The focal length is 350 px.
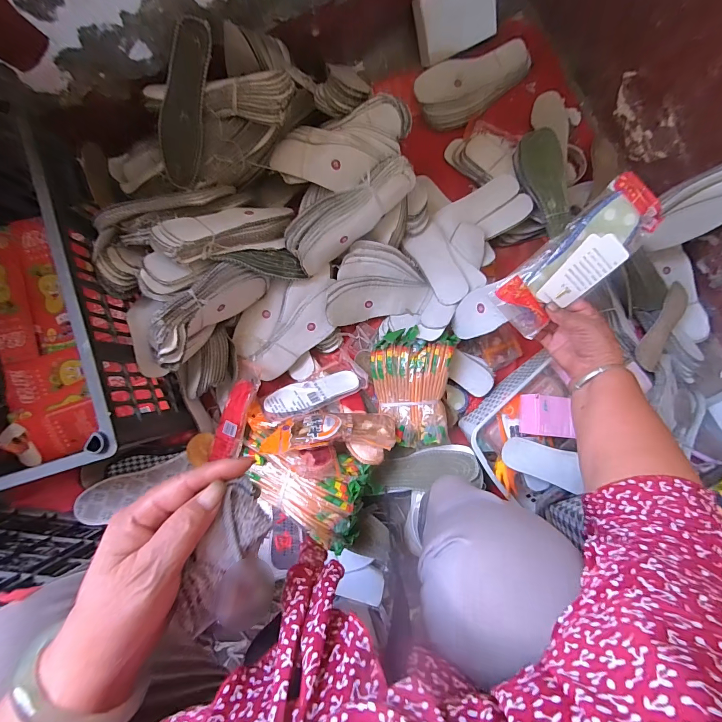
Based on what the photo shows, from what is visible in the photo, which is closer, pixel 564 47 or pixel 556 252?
pixel 556 252

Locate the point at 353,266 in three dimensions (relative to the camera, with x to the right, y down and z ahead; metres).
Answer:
(-0.013, -0.169, 0.627)

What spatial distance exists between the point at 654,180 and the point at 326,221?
0.634 m

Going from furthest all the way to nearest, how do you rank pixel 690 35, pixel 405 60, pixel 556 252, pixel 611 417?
1. pixel 405 60
2. pixel 690 35
3. pixel 556 252
4. pixel 611 417

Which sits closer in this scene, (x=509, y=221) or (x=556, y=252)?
(x=556, y=252)

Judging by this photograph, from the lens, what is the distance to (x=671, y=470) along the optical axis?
32.0 centimetres

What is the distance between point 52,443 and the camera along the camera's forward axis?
0.605 metres

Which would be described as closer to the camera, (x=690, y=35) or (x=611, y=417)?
(x=611, y=417)

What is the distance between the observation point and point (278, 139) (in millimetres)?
628

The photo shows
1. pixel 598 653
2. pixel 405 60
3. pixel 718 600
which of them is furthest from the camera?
pixel 405 60

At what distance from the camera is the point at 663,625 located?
0.559 feet

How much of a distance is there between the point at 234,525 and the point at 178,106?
0.632 metres

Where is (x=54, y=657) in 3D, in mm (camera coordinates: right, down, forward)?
(-168, 163, 187)

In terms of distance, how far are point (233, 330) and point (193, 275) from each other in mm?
144

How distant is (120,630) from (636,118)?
0.998m

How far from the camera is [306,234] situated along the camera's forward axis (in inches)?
22.72

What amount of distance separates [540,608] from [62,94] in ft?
2.748

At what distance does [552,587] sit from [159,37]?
32.19 inches

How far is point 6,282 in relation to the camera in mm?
637

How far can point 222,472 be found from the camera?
0.765 feet

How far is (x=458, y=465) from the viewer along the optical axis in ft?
2.043

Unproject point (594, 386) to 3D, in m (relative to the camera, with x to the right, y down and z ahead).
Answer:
(0.274, 0.030, 0.412)

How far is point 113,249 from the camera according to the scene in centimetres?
51.0
